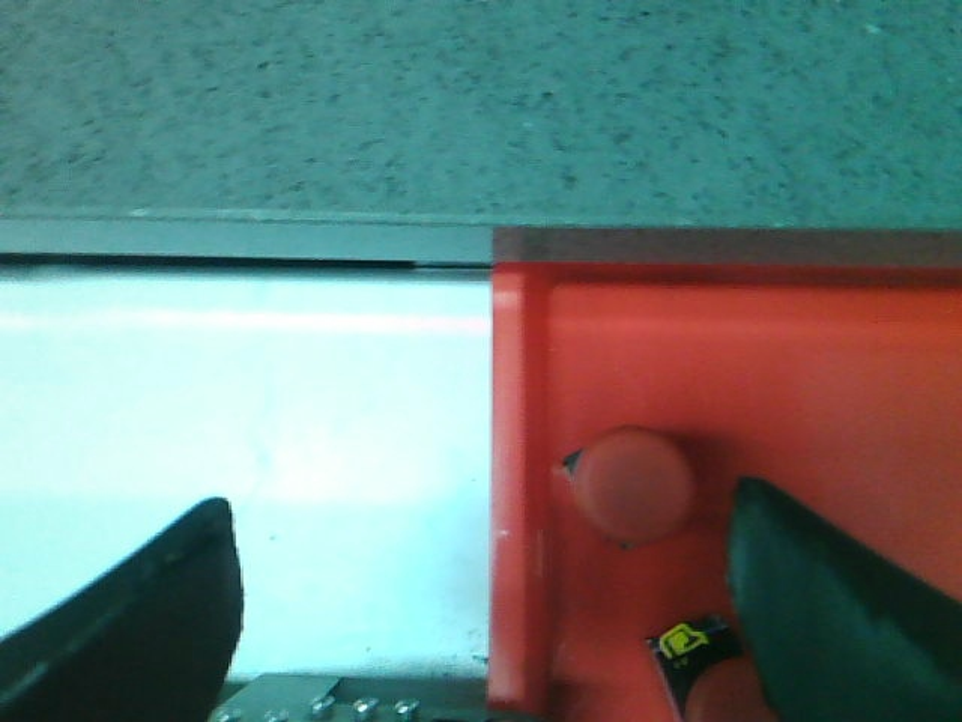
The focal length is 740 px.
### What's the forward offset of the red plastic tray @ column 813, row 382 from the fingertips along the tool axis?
About 188 millimeters.

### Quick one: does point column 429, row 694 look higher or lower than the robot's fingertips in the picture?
Lower.

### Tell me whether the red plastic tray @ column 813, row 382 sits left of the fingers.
Nope.

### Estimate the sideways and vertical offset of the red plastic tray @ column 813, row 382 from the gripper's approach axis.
Right: 136 millimeters; down: 53 millimeters.

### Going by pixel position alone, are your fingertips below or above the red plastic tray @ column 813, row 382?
Below.

